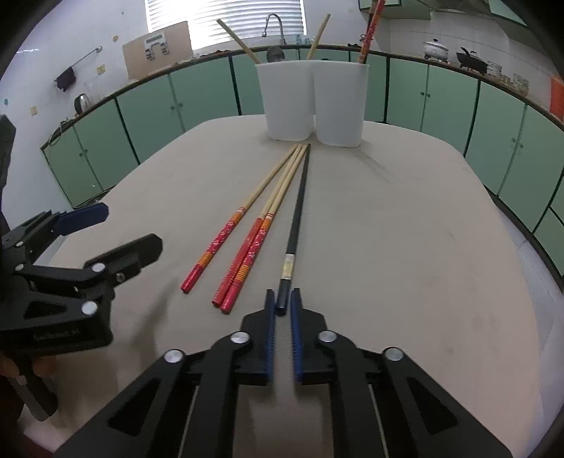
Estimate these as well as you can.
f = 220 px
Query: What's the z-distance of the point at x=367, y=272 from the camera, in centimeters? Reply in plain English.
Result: Somewhere near 13.3 centimetres.
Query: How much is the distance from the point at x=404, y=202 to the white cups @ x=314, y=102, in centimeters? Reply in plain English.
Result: Looks like 18.1 centimetres.
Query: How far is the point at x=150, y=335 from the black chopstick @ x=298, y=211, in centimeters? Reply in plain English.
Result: It comes to 14.6 centimetres.
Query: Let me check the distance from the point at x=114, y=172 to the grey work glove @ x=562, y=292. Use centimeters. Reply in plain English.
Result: I don't see the grey work glove anywhere in the frame.
